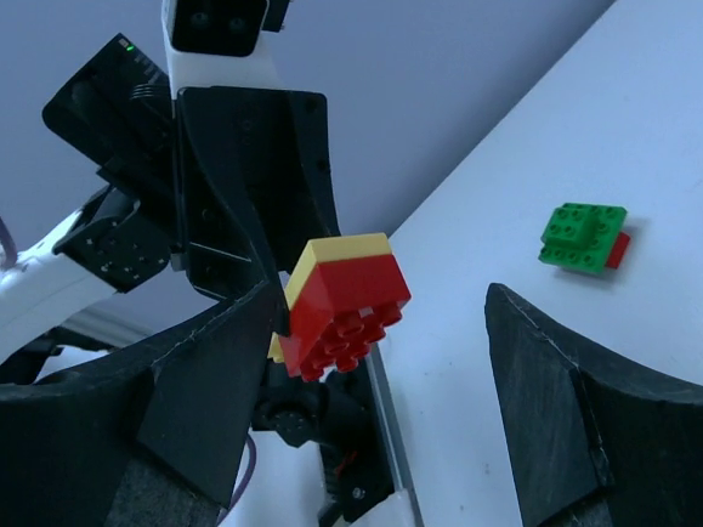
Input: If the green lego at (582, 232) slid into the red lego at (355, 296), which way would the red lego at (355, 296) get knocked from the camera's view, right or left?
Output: left
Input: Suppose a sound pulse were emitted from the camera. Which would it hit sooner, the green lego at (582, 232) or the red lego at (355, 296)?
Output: the red lego
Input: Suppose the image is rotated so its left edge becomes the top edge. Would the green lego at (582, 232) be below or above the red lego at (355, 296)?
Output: below
